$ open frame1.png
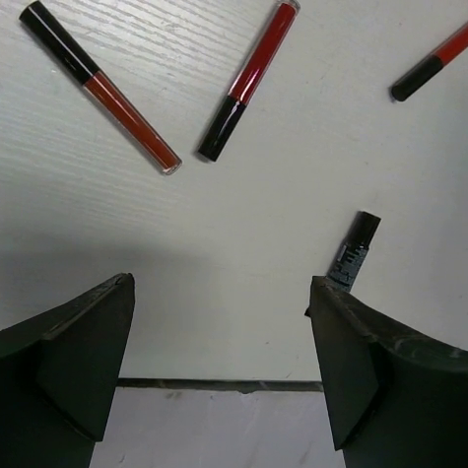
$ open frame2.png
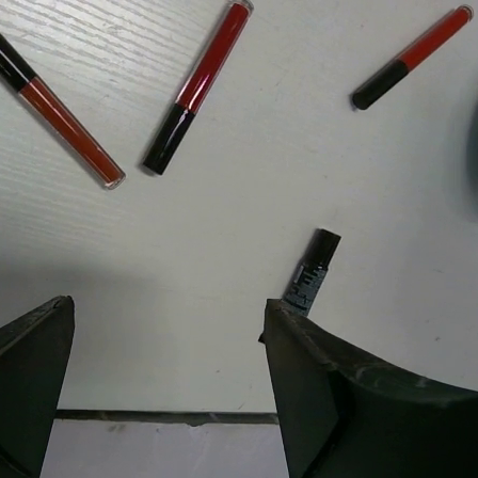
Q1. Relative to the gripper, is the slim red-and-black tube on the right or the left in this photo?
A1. Right.

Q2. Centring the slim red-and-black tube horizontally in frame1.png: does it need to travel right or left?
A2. Left.

